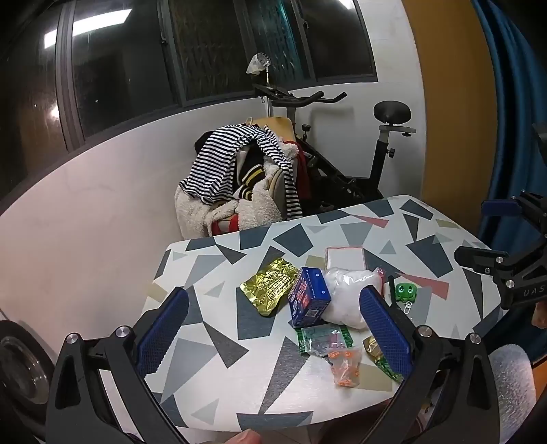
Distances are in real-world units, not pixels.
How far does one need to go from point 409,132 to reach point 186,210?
119.3 centimetres

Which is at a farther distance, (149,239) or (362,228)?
(149,239)

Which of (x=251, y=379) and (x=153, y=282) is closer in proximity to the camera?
(x=251, y=379)

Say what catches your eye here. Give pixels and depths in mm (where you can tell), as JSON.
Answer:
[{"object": "green-edged clear wrapper", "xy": [321, 340]}, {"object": "table", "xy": [219, 345], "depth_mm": 357}, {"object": "exercise bike", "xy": [376, 164], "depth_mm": 1005}]

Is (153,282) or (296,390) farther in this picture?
(153,282)

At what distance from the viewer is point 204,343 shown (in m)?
0.36

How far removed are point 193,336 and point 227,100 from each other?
1.49m

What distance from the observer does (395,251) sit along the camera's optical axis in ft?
1.55

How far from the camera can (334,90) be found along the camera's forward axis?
3.757 feet

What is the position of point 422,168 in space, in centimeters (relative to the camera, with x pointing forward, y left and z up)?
(104.3, -94.6, 37.1)

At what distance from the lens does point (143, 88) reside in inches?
35.78

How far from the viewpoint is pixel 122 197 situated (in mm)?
864

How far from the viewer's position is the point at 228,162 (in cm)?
89.3

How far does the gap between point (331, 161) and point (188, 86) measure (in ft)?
3.94

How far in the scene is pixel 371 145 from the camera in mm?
1196

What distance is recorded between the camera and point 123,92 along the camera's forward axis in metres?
0.81

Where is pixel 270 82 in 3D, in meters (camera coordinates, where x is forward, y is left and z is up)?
(1.463, 0.011, 1.219)

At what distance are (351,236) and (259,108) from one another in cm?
135.7
